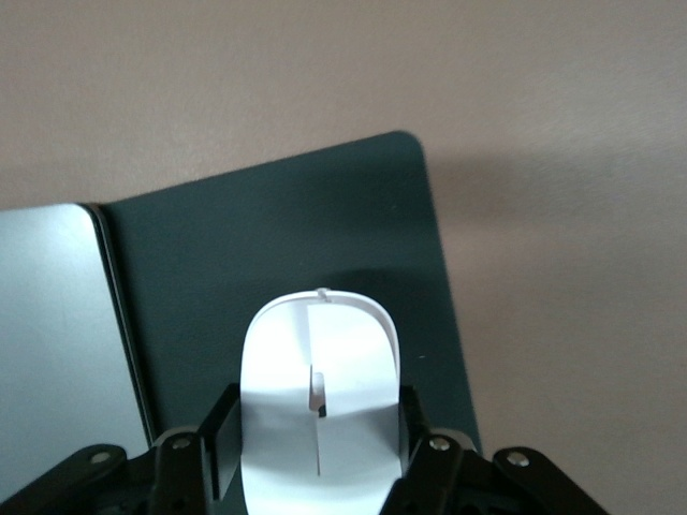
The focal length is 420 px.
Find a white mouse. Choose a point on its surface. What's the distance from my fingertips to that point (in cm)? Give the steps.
Where the fingertips would meet: pixel (320, 419), depth ≈ 16.4 cm
White mouse: pixel (320, 365), depth ≈ 13.4 cm
Ahead = object depth - fingertip depth = 13.4 - 16.4 = -3.0 cm
Right of the fingertips ≈ 0.2 cm
Down from the fingertips ≈ -2.9 cm
Distance = √(ahead² + right² + down²) = √((-3.0)² + 0.2² + (-2.9)²) = 4.2 cm
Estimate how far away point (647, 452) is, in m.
0.214
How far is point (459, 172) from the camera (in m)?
0.190
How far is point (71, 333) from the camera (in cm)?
19.3
